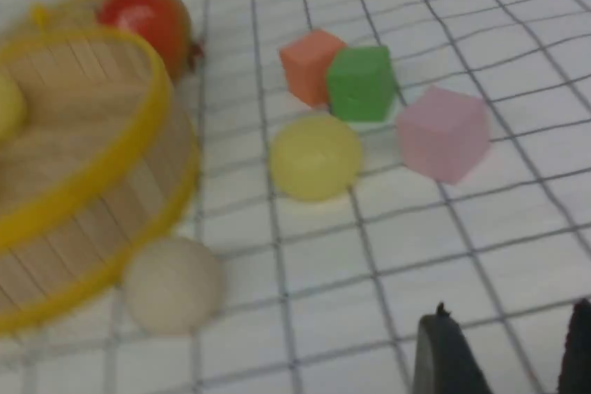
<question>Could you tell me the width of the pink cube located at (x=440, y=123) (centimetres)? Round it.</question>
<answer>About 5 centimetres</answer>
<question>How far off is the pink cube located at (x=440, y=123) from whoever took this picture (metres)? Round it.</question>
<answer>About 0.34 metres</answer>
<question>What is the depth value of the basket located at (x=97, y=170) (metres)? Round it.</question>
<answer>About 0.35 metres</answer>
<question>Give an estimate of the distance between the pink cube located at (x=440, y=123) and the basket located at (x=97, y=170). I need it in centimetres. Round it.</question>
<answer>About 19 centimetres</answer>
